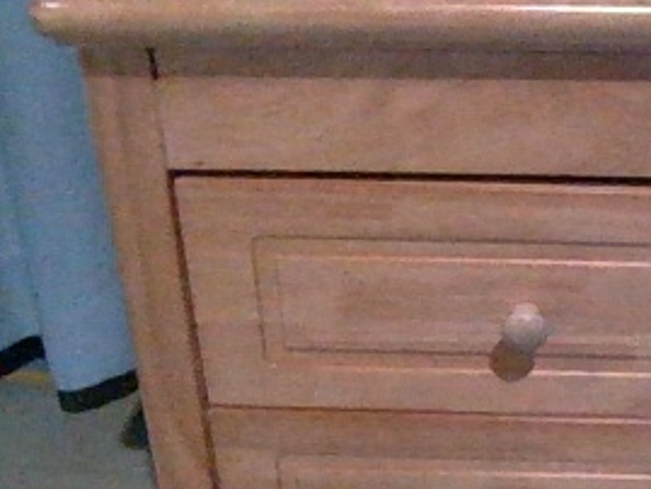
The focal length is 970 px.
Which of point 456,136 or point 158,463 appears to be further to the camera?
point 158,463

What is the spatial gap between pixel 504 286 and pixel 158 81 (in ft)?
0.639

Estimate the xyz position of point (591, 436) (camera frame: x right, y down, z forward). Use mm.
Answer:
(151, 109, 529)

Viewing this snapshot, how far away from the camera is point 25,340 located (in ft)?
3.573

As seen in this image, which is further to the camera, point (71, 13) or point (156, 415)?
point (156, 415)

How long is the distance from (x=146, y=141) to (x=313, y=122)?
81mm

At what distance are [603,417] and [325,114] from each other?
0.227m

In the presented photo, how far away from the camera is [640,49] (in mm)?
419

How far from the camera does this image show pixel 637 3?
1.356 ft

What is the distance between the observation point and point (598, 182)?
0.465 meters

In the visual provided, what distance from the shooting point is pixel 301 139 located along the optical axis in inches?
18.56

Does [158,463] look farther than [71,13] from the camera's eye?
Yes

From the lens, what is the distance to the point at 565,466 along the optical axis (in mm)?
542

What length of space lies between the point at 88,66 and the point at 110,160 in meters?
0.046

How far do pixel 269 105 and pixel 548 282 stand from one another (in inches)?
6.43

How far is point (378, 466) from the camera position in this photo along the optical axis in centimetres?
56.2

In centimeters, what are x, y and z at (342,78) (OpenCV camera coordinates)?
(0.9, -7.3, 45.1)

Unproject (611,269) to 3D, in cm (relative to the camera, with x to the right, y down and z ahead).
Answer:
(14.6, 1.2, 48.2)

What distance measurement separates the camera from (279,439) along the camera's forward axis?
22.13 inches

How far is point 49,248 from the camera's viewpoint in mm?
879

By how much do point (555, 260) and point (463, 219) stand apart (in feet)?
0.170
